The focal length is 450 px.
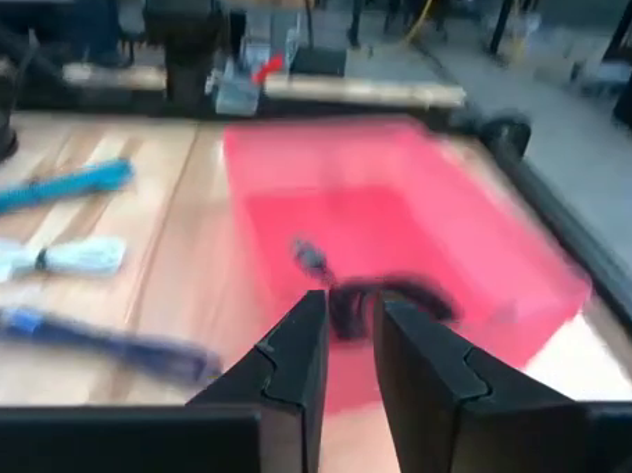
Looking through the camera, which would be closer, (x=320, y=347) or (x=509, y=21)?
(x=320, y=347)

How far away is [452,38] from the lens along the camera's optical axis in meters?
4.657

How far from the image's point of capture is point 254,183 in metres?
0.430

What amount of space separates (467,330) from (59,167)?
1.349 ft

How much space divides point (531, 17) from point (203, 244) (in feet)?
17.498

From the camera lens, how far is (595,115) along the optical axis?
125.38 inches

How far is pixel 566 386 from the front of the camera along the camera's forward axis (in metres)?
0.287

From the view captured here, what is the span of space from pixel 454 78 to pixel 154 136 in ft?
11.293

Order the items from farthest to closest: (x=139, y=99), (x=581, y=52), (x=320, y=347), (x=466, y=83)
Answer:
(x=581, y=52) → (x=466, y=83) → (x=139, y=99) → (x=320, y=347)

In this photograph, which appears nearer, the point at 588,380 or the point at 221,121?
the point at 588,380

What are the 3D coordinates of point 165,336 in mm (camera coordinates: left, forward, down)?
(97, 292, 64)

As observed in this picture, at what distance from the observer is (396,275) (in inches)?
14.24

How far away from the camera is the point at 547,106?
3.253 m

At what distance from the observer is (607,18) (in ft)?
14.499

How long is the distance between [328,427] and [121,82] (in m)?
0.524

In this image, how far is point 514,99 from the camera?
3294 millimetres

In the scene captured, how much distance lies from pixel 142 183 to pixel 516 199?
0.380 meters

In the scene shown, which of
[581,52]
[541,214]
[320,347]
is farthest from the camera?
[581,52]

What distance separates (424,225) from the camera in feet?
1.378

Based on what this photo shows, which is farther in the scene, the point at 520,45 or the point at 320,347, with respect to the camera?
the point at 520,45

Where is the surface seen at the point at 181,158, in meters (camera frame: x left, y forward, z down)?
(0.142, 0.480, -0.082)

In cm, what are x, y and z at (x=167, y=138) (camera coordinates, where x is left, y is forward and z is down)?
(16.8, 51.5, -11.2)

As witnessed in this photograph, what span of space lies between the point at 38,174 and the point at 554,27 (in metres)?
5.402
